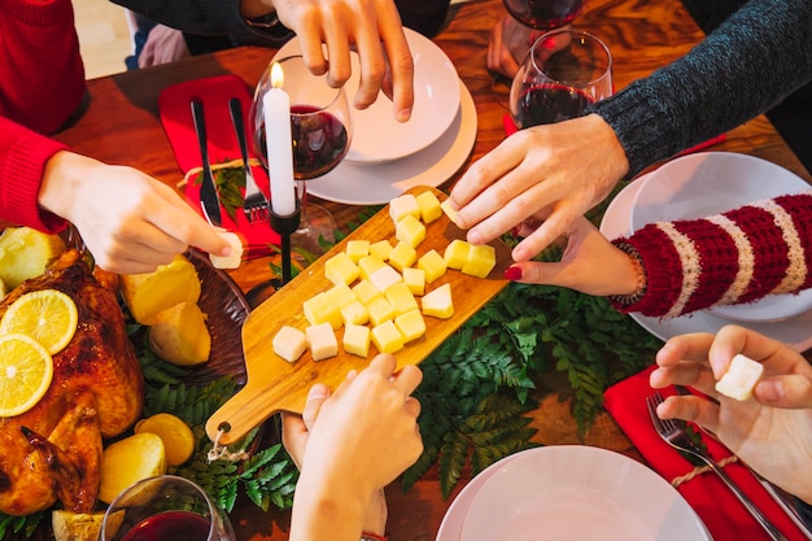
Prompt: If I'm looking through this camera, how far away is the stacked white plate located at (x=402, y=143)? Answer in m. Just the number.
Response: 1.29

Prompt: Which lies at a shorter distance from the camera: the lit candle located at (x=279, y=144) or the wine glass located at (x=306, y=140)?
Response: lit candle

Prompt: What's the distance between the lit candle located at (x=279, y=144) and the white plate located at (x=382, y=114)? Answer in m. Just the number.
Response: 0.40

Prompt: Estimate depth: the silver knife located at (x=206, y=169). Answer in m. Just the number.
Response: 1.23

